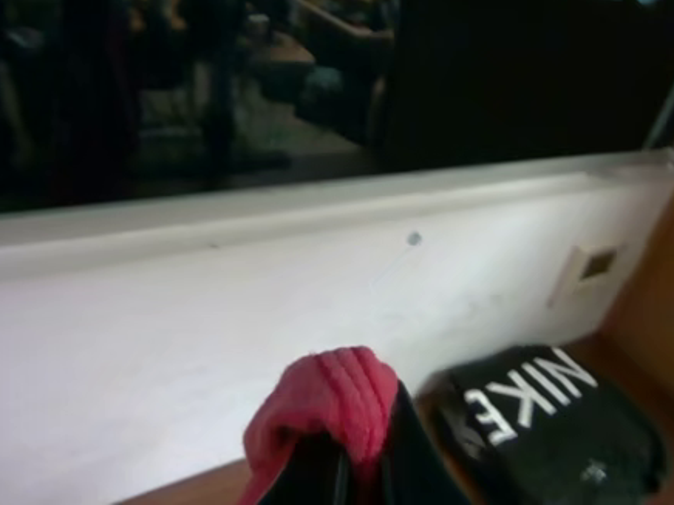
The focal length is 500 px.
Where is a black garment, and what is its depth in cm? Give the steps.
Pixel: (557, 442)
Endpoints: (439, 425), (651, 425)
Span in the image = 651 − 439 = 212 px
True span ≈ 32.2 cm
Depth = focal length × true span / span in the image = 500 × 32.2 / 212 = 75.9 cm
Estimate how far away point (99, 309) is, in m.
0.442
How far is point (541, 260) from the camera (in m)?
0.772
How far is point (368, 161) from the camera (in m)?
0.574
